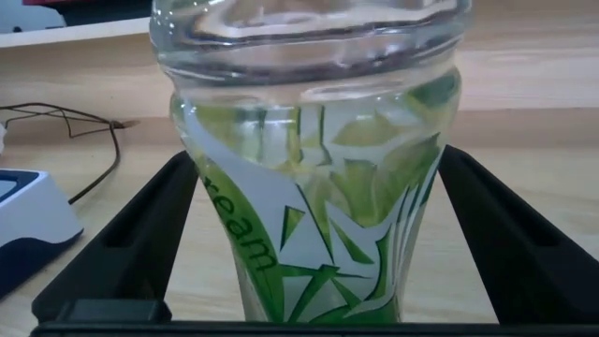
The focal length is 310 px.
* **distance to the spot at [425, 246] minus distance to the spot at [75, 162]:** -21.2 cm.
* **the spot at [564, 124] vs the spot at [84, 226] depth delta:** 7.4 cm.
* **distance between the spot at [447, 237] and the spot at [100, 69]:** 64.8 cm.
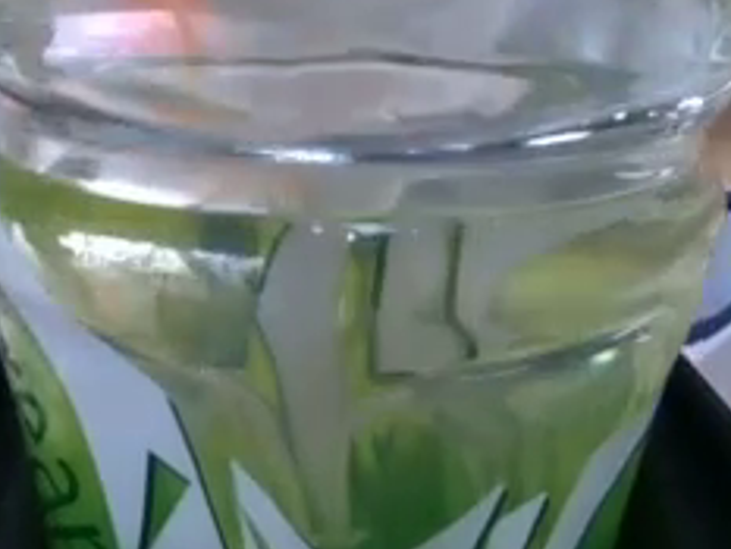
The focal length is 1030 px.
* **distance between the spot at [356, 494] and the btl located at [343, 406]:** 0.7 cm.
